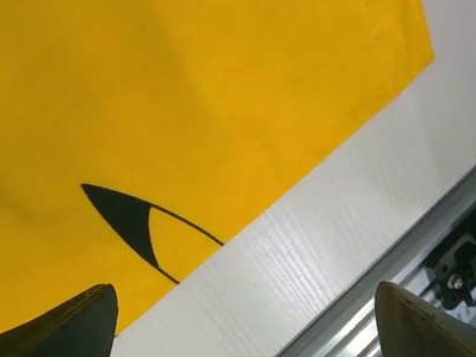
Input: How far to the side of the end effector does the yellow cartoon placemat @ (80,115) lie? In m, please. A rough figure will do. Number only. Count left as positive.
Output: 0.07
